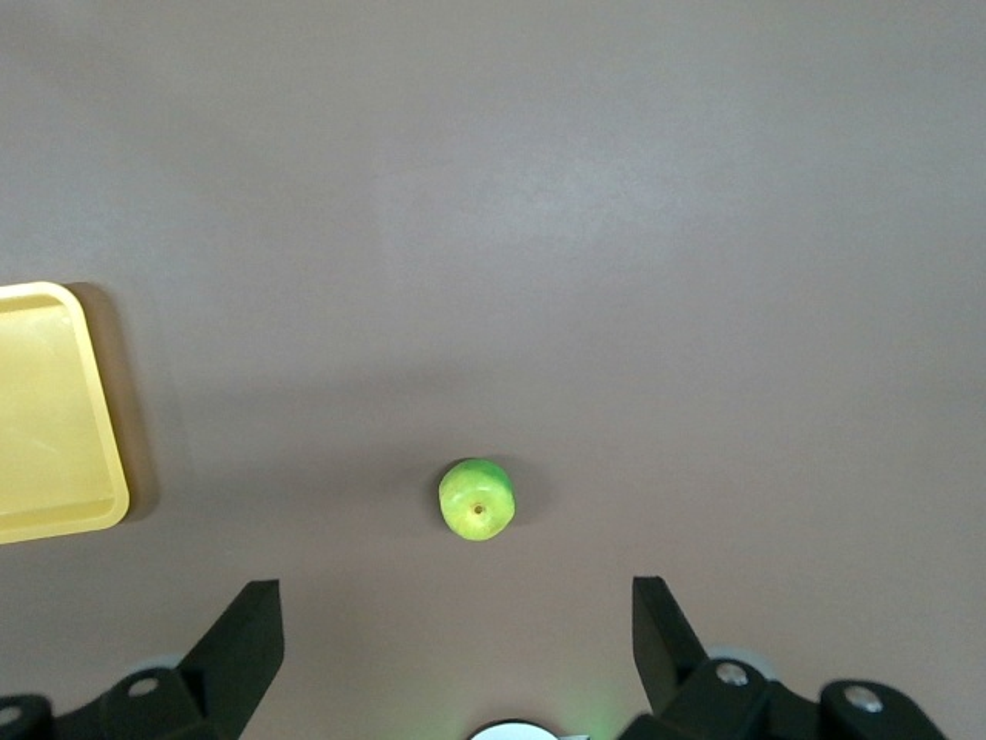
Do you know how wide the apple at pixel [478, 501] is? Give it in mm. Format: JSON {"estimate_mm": 73}
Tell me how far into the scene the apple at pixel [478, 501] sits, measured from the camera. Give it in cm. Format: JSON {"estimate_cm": 60.1}
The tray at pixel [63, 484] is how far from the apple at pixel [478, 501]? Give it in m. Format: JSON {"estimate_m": 0.461}
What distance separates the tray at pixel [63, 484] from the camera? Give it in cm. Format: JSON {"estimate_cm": 65.1}
